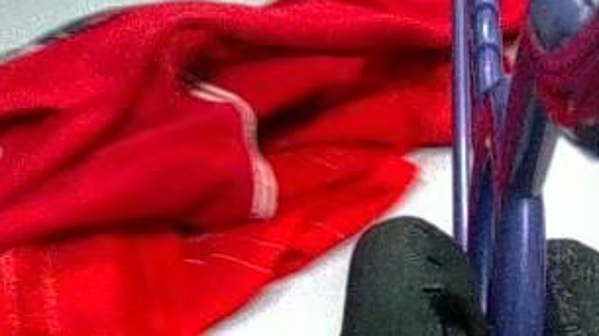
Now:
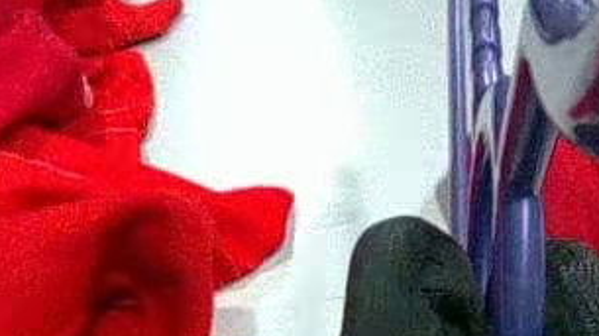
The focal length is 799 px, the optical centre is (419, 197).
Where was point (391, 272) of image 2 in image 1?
on the gripper
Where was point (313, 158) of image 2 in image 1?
out of view
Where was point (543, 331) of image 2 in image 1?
on the gripper
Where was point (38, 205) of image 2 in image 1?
hidden
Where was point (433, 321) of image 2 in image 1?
on the gripper
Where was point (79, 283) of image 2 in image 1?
out of view
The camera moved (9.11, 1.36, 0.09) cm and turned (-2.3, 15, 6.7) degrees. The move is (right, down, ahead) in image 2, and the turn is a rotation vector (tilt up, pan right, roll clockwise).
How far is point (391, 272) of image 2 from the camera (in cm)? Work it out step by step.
In image 1: it moves with the camera, so can't triangulate
Estimated depth ≈ 7.7 cm
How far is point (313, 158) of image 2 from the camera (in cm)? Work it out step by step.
In image 1: out of view, so can't triangulate
Estimated depth ≈ 39.2 cm
